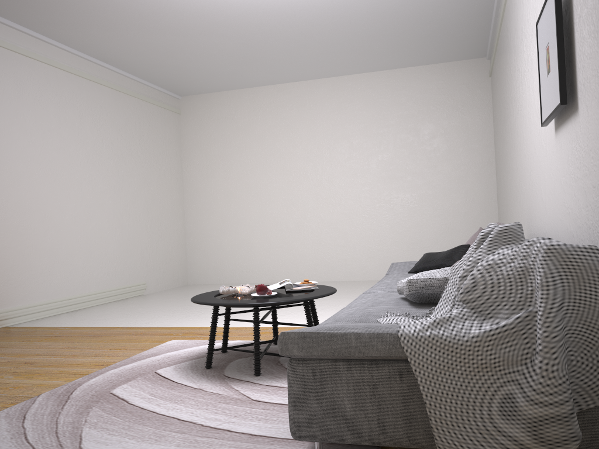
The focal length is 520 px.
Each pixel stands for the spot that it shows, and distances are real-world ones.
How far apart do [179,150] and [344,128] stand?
286 centimetres

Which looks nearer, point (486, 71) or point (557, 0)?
point (557, 0)

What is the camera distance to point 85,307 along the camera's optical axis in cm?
641

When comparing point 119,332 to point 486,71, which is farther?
point 486,71

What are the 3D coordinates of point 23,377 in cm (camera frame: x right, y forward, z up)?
(-187, 327, -96)

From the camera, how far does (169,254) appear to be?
8329 millimetres

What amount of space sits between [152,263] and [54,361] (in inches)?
168

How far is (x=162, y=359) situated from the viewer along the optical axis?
11.5ft

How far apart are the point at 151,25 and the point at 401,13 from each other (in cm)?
280

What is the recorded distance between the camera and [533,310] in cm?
158

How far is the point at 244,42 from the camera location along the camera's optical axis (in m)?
6.48

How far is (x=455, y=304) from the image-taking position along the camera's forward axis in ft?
6.18

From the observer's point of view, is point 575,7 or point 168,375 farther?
point 168,375

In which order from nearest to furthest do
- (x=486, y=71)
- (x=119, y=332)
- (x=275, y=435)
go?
(x=275, y=435) < (x=119, y=332) < (x=486, y=71)

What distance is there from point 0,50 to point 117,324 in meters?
3.11

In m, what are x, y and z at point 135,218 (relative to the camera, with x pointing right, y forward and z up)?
(-2.68, 7.51, 0.10)

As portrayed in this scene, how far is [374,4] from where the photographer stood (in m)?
5.54

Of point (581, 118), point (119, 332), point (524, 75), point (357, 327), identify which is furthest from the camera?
point (119, 332)

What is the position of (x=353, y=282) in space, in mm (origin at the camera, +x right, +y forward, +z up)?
(501, 7913, -871)

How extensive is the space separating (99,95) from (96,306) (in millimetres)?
2773

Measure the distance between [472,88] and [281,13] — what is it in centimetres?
333

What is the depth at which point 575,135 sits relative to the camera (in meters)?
2.38

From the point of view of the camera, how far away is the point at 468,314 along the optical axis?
171 cm
